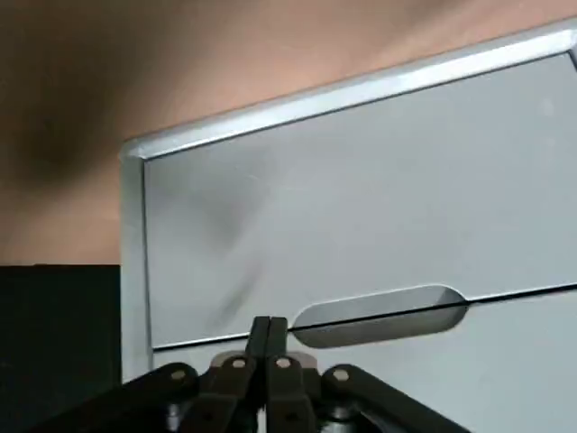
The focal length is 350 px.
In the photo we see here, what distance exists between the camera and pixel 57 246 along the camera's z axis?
518mm

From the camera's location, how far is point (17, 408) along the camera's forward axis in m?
0.633

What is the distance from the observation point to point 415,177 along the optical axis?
0.757ft

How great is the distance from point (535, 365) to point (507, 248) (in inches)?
2.59

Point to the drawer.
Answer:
(361, 235)

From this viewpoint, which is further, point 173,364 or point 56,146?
point 56,146

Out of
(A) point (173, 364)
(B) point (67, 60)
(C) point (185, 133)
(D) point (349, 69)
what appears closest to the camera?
(A) point (173, 364)

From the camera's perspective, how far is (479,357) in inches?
7.81

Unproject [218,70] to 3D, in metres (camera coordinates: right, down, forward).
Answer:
(-0.046, -0.096, 0.223)

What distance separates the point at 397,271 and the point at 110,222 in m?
0.381

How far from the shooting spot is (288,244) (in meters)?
0.240

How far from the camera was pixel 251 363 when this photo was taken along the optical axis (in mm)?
112

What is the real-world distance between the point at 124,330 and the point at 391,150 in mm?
225

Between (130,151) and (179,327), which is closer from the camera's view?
(179,327)

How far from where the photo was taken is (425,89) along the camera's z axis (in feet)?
0.799

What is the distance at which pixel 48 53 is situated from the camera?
0.191 metres

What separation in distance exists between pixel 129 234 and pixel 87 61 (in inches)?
4.83

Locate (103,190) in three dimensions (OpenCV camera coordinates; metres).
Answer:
(-0.194, -0.032, 0.362)
